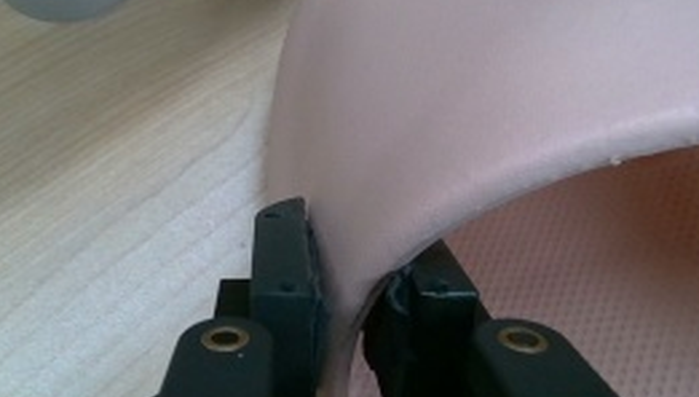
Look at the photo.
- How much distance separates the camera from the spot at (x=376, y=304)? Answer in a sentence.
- The distance between the lens and the spot at (x=376, y=304) is 9.0cm.
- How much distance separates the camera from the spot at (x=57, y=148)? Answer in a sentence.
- The distance between the lens and the spot at (x=57, y=148) is 15.6cm.
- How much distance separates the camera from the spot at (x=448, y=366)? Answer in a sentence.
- The distance between the lens and the spot at (x=448, y=366) is 8.2cm.
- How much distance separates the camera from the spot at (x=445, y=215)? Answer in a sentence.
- The distance between the lens and the spot at (x=445, y=215) is 8.2cm.
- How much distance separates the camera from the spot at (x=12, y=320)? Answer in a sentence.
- The distance between the lens and the spot at (x=12, y=320) is 13.8cm.
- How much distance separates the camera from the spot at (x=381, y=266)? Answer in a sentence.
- The distance between the lens and the spot at (x=381, y=266) is 8.6cm.
